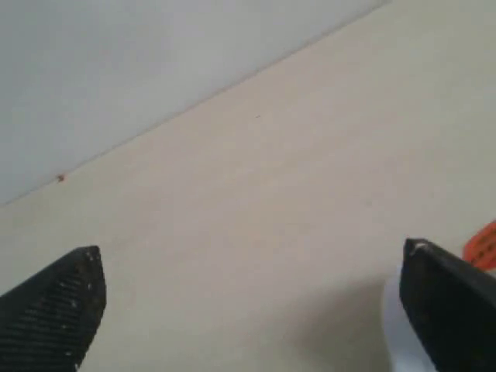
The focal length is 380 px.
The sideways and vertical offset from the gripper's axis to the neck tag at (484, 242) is 12 centimeters right and 3 centimeters down.
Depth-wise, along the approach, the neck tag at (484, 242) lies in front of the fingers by 7 centimeters.
